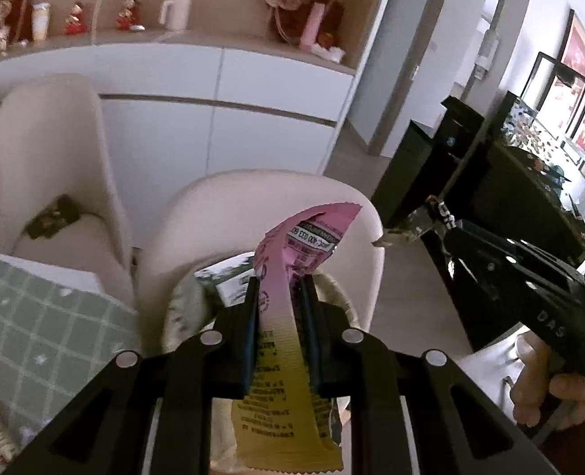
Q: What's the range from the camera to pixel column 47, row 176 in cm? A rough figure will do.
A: around 58 cm
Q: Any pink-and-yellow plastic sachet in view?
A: yes
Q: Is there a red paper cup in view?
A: no
